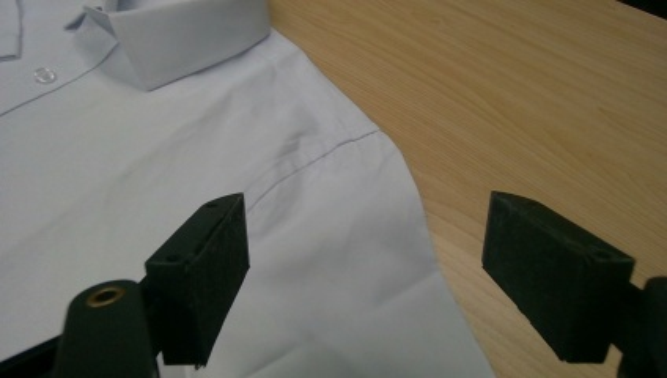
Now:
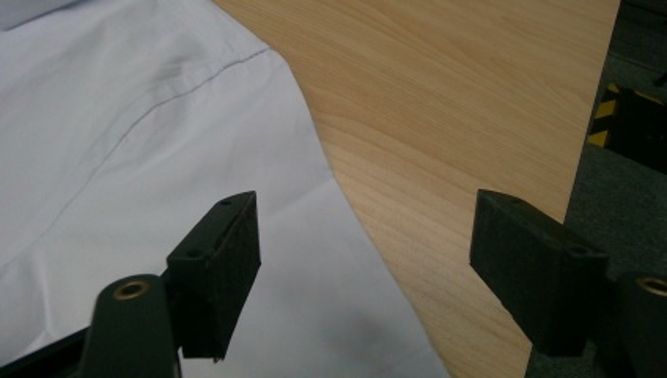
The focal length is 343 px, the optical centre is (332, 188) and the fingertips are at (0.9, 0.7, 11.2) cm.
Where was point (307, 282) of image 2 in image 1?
out of view
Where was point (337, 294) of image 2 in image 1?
out of view
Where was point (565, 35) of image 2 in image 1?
[664, 133]
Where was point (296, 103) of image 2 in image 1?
[409, 193]
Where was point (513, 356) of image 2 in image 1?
out of view
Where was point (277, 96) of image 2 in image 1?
[387, 181]
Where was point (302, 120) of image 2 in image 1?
[413, 208]
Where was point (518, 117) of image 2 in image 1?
[618, 221]
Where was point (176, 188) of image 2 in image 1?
[296, 265]
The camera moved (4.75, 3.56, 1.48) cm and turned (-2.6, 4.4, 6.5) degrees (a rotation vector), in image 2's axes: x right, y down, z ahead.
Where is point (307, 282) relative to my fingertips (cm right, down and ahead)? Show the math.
In image 1: out of view, so can't triangulate
Estimated depth ≈ 15.1 cm
Right of the camera = (x − centre x) × depth ÷ focal length = (307 − 332) × 15.1 ÷ 343 = -1.1 cm
Down from the camera = (y − centre y) × depth ÷ focal length = (282 − 188) × 15.1 ÷ 343 = 4.1 cm
From the fingertips = (right, down, depth) − fingertips = (-1.1, 4.1, 15.1) − (0.9, 0.7, 11.2) = (-2.0, 3.4, 3.9) cm
Is that point where the fingertips would close? no
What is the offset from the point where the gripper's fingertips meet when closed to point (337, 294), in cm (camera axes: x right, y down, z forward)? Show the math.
In image 1: out of view, so can't triangulate
Estimated depth ≈ 14.9 cm
Right of the camera = (x − centre x) × depth ÷ focal length = (337 − 332) × 14.9 ÷ 343 = 0.2 cm
Down from the camera = (y − centre y) × depth ÷ focal length = (294 − 188) × 14.9 ÷ 343 = 4.6 cm
From the fingertips = (right, down, depth) − fingertips = (0.2, 4.6, 14.9) − (0.9, 0.7, 11.2) = (-0.7, 3.9, 3.7) cm
Is that point where the fingertips would close? no
